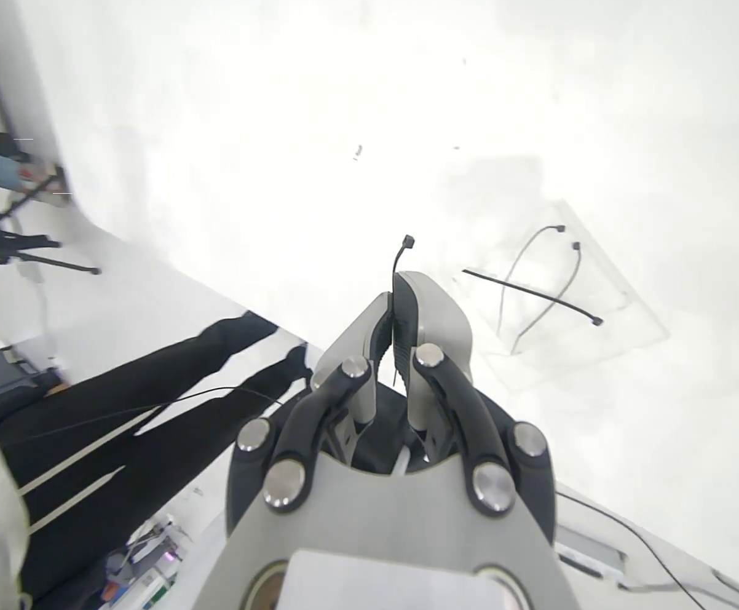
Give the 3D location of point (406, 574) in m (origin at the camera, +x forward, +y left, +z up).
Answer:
(0.046, -0.006, -0.043)

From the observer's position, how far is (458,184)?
18.3 cm

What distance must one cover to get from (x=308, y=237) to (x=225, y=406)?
0.779 meters

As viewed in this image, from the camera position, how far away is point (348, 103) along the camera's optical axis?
198 millimetres

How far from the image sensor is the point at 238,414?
861mm

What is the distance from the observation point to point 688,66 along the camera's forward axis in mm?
112

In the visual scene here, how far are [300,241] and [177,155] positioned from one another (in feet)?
0.581

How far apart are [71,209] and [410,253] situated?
2762mm

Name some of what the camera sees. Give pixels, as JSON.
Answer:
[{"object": "thin black zip tie", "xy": [409, 241]}, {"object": "clear flat tray", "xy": [627, 331]}]

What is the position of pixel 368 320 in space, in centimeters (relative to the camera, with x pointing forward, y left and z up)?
(10.9, 0.0, -0.6)

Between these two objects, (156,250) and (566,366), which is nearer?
(566,366)

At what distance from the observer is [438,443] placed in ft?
0.270

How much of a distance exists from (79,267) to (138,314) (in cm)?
55.1

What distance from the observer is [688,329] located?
0.151 meters

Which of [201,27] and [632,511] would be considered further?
[201,27]

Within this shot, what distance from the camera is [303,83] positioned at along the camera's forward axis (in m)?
0.210

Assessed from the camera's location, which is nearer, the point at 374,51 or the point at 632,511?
the point at 374,51

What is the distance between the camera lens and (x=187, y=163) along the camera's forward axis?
306 mm
